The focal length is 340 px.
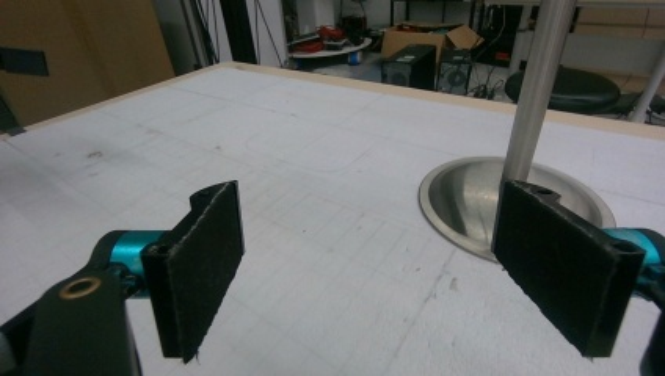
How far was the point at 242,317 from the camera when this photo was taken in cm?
21.4

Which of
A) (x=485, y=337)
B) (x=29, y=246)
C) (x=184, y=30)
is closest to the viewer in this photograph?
(x=485, y=337)

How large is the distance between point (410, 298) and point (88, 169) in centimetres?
38.4

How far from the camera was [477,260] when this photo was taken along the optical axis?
236 millimetres

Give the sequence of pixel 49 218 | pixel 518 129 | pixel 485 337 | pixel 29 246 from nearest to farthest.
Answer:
pixel 485 337
pixel 518 129
pixel 29 246
pixel 49 218

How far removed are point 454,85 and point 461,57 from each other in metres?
0.139

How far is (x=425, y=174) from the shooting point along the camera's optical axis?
0.328m

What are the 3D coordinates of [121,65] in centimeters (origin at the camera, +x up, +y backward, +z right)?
(66.9, -182.3, -113.4)

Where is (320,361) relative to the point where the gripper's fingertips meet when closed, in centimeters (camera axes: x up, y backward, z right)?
(-8.7, -7.5, -1.5)

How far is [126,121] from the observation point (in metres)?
0.506

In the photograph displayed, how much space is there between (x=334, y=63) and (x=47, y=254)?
309.0 cm

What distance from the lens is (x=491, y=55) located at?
254.1 centimetres

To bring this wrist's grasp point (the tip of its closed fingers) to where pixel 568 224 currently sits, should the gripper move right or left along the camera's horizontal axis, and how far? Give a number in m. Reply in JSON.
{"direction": "right", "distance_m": 0.041}

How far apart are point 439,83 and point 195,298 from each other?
186.8 centimetres

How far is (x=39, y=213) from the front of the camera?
12.77 inches

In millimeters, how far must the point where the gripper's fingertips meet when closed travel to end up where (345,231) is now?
162

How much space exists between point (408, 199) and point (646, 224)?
17.4cm

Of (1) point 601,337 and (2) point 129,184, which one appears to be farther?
(2) point 129,184

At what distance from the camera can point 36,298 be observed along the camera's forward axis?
9.41 inches

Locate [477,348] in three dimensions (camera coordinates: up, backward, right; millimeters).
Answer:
(-88, -186, 80)

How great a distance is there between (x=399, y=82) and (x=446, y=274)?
165.6 centimetres

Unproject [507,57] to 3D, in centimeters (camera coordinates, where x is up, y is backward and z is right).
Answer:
(96.4, -247.6, 128.7)

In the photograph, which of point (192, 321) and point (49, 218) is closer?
point (192, 321)

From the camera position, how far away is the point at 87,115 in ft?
1.785

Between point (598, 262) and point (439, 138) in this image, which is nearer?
point (598, 262)

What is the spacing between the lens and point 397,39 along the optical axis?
267.8 cm

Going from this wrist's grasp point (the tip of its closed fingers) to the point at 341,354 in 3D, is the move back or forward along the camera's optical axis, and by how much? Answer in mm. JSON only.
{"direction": "forward", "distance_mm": 77}
